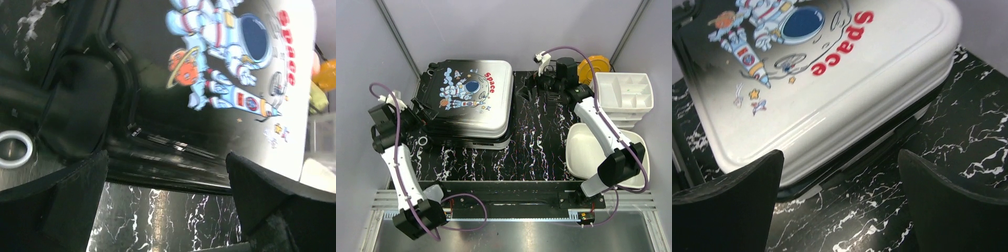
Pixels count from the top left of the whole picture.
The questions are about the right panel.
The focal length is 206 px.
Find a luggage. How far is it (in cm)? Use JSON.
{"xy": [829, 79], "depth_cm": 26.5}
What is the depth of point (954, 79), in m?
0.481
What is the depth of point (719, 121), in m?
0.279
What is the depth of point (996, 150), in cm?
41.1
